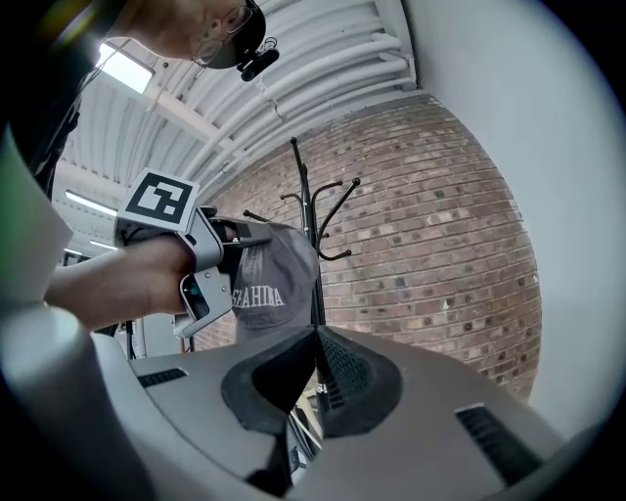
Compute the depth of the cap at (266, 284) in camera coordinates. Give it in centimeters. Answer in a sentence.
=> The z-distance from the camera to the cap at (266, 284) is 19.1 centimeters.
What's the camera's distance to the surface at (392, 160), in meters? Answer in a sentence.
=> The z-distance from the camera to the surface at (392, 160) is 0.685 meters.
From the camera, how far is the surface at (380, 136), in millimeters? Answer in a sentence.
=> Along the camera's viewing axis, the surface at (380, 136) is 751 millimeters out.
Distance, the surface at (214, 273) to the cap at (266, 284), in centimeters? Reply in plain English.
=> Straight-line distance, the surface at (214, 273) to the cap at (266, 284): 7.3 centimeters.
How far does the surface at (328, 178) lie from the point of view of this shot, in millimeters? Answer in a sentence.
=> Looking through the camera, the surface at (328, 178) is about 844 millimeters away.
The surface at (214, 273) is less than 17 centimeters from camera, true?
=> Yes
